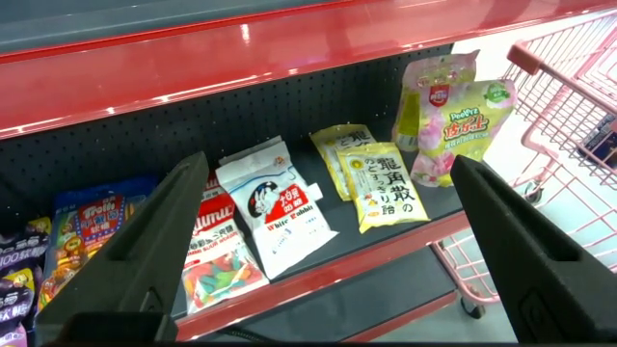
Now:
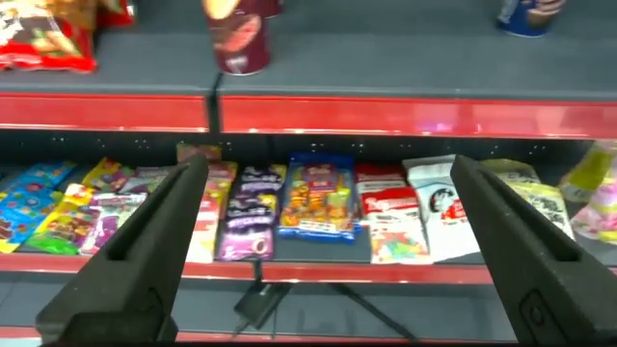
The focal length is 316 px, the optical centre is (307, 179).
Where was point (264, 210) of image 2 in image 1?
[18, 295]
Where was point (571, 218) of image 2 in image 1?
[410, 171]
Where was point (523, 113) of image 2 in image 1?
[164, 52]
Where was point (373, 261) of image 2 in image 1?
[190, 310]
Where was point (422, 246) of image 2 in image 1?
[251, 265]
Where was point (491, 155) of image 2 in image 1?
[320, 124]
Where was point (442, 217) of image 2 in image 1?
[267, 220]
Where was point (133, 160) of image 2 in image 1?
out of view
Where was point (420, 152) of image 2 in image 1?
[237, 145]
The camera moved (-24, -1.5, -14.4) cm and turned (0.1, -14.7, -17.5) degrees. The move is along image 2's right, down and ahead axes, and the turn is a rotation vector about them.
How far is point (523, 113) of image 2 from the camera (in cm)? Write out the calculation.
In image 1: (164, 52)
Lens distortion: small
With the camera's turn undone = (164, 52) rotated by (-0.1, 14.7, 17.5) degrees = (293, 37)
Parallax in x = 293 - 523 = -230 px
Pixels from centre = 293 - 307 = -14 px
Depth = (focal length * move right - pixels from centre * move ahead) / parallax = (316 * (-24) - (-14) * (-14.4)) / (-230) = (-7584 - 201.6) / (-230) = -7785.6 / (-230) = 33.9 cm
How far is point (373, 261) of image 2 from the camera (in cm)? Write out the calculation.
In image 1: (190, 310)
Lens distortion: small
With the camera's turn undone = (190, 310) rotated by (-0.1, 14.7, 17.5) degrees = (244, 275)
Parallax in x = 244 - 373 = -129 px
Pixels from centre = 244 - 307 = -63 px
Depth = (focal length * move right - pixels from centre * move ahead) / parallax = (316 * (-24) - (-63) * (-14.4)) / (-129) = (-7584 - 907.2) / (-129) = -8491.2 / (-129) = 65.8 cm
